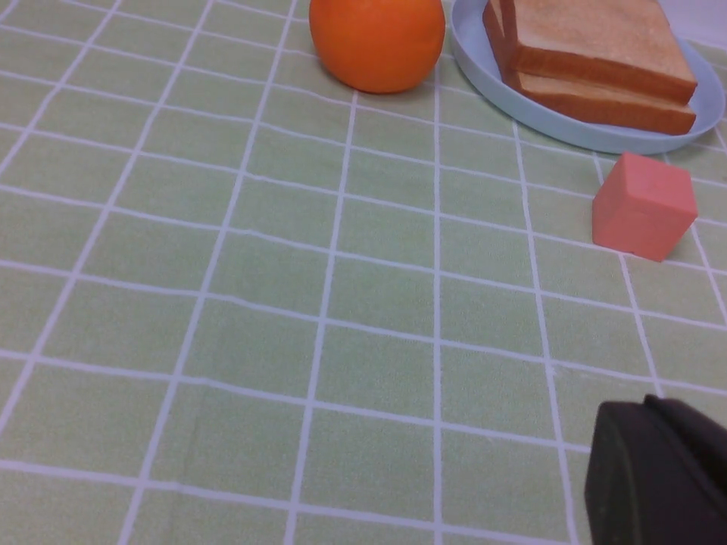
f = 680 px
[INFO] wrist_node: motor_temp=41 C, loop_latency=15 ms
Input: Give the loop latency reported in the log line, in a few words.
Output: 15 ms
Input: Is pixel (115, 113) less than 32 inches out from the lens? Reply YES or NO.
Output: YES
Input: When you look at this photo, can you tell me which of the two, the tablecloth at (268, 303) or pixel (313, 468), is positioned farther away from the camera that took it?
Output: The tablecloth at (268, 303)
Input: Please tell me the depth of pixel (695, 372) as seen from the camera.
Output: About 11.8 inches
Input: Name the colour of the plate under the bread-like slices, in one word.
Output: Blue
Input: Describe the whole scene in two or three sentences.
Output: A pale green surface with a grid of light purple lines fills most of the view. Along the far side are a round orange object, a light blue plate holding what looks like a sandwich or slices of bread, and a small red block. A dark object, probably part of the gripper, pokes in at the lower right corner.
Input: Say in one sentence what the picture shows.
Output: It shows a green surface with a grid pattern, with a round orange object, a plate of bread-like slices and a red block on it, and a dark gripper-like part in the corner.
